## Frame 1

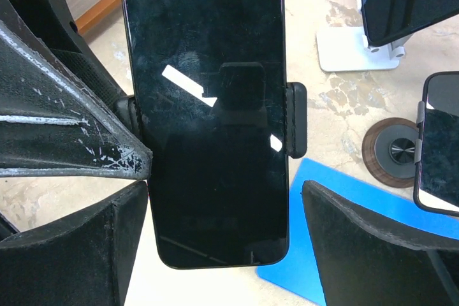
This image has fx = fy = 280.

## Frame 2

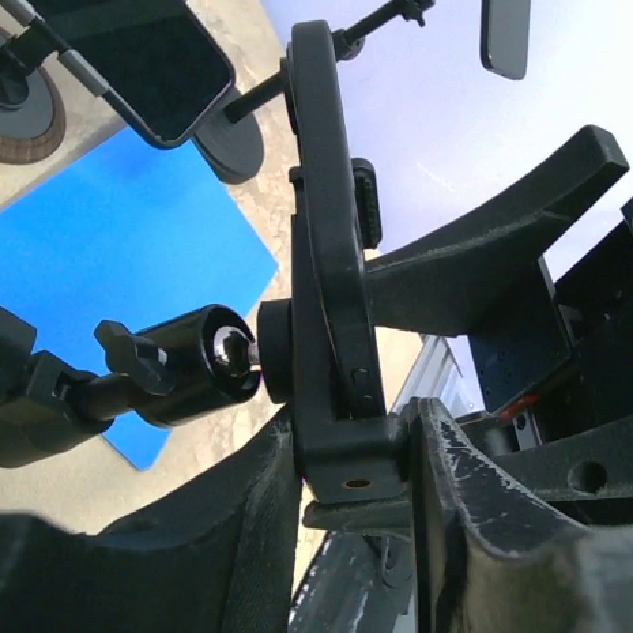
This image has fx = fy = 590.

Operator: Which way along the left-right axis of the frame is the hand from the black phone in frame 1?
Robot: left
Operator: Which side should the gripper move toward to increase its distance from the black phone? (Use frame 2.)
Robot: right
